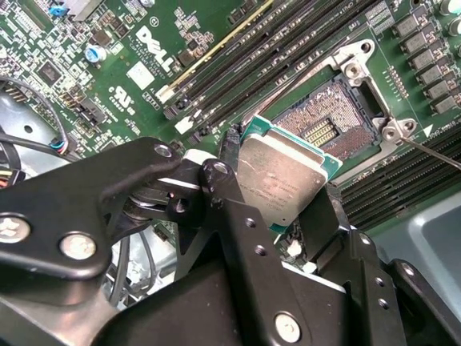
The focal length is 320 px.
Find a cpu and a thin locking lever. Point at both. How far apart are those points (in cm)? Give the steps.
Cpu: at (281, 179), depth: about 14.6 cm
Thin locking lever: at (456, 164), depth: about 15.3 cm
Offset across the image: about 8.7 cm
Depth offset = 15.3 - 14.6 = 0.7 cm
Distance = sqrt(offset across the image^2 + depth offset^2) = sqrt(8.7^2 + 0.7^2) = 8.7 cm
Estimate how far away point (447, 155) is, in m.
0.203
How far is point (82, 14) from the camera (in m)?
0.169
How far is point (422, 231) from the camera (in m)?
0.218
